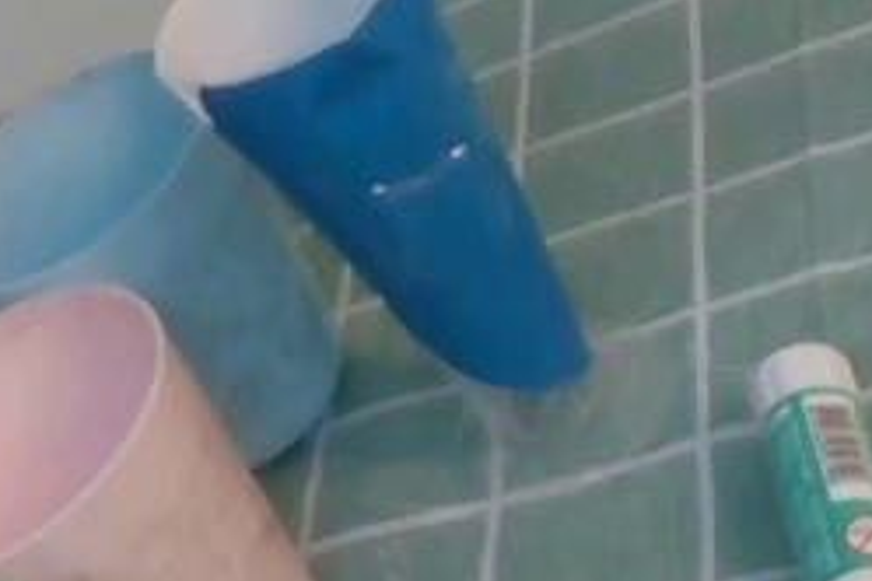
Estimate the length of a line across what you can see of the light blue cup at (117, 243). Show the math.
Real span ~ 10.5 cm
Edges: (0, 126), (304, 430)
Span in pixels = sqrt((304 - 0)**2 + (430 - 126)**2) = 430 px
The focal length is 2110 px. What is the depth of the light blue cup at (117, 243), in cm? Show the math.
Distance from the camera = focal length * real span / span in pixels = 2110 * 10.5 / 430 = 51.5 cm
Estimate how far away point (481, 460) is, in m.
0.472
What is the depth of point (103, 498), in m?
0.400
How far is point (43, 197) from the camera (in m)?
0.503
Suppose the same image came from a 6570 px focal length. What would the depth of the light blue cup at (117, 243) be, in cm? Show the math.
Distance from the camera = focal length * real span / span in pixels = 6570 * 10.5 / 430 = 160.4 cm
